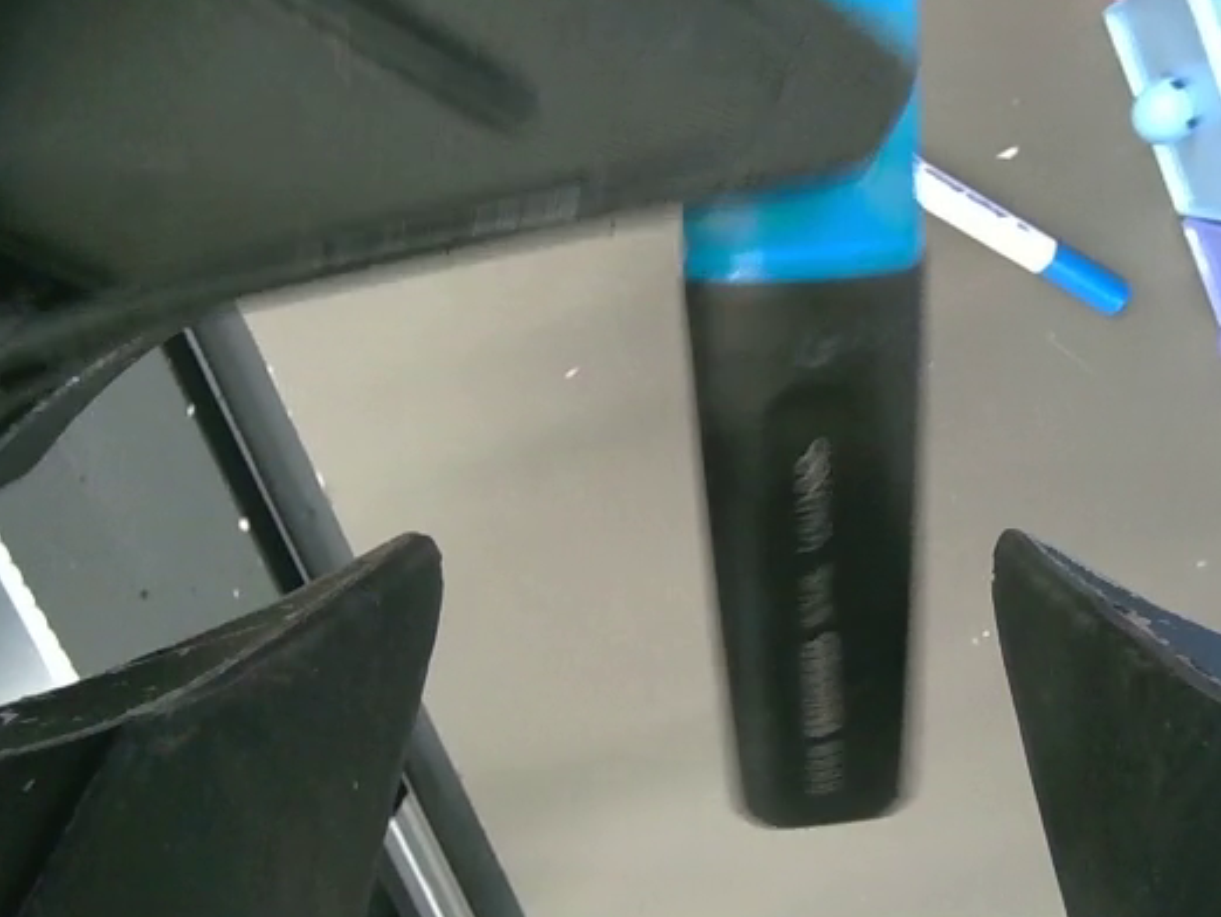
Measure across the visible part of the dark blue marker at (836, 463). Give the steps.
Actual size ≈ 2.4 cm
Edge pixels: (706, 468), (916, 461)
Size in the image = sqrt((916 - 706)^2 + (468 - 461)^2) = 210 px
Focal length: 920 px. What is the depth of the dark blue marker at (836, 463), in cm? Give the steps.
Depth = focal length * actual size / size in the image = 920 * 2.4 / 210 = 10.5 cm
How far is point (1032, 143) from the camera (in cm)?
31.4
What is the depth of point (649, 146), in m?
0.084
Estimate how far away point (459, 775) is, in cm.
41.2
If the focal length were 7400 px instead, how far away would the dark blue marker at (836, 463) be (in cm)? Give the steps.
Depth = focal length * actual size / size in the image = 7400 * 2.4 / 210 = 84.6 cm
